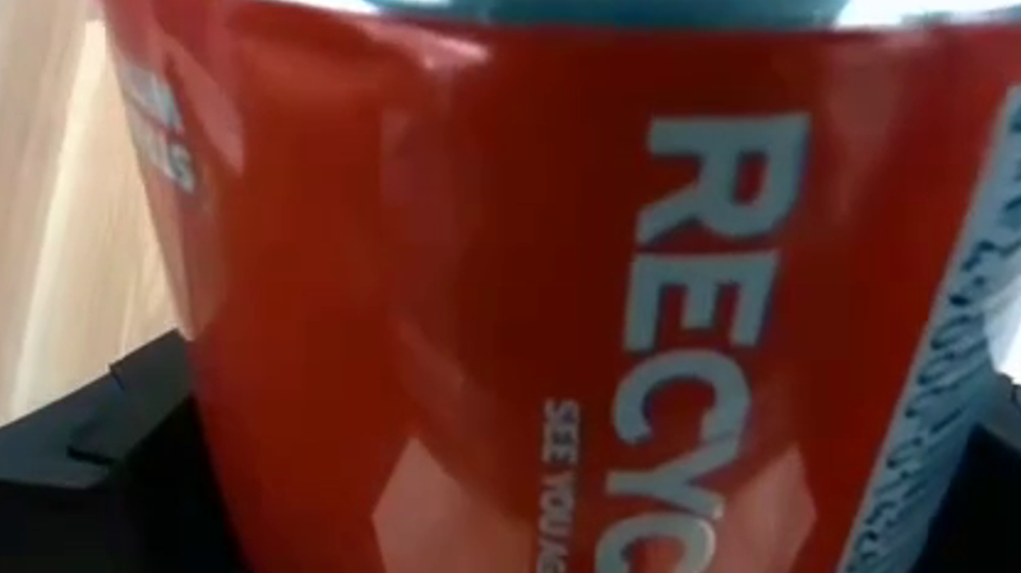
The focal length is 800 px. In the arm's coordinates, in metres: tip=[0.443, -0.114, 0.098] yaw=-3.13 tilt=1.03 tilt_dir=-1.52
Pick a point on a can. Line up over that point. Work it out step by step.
Can: pixel (623, 35)
Spot straight below the gripper: (538, 319)
Error right in the image ≈ 0.004 m
Error up in the image ≈ -0.020 m, after correcting for the viewing angle (in raw pixels, the point is above the landing spot)
Image right, in the arm's axes = (cos(yaw), sin(yaw)) = (cos(-3.13), sin(-3.13)) = (-1.000, -0.012)
Image up, in the arm's axes = (-sin(yaw), cos(yaw)) = (0.012, -1.000)
Move = error right × image right + error up × image up = 0.004 × (-1.000, -0.012) + (-0.020) × (0.012, -1.000) = (-0.004, 0.020) m
New position = tip + move = (0.443, -0.114) + (-0.004, 0.020) = (0.439, -0.094) m
Length of the move = √((-0.004)² + 0.020²) = 0.02040 m
Lined up before moving (within 0.02 m)? 0.02040 ≥ 0.02, so no
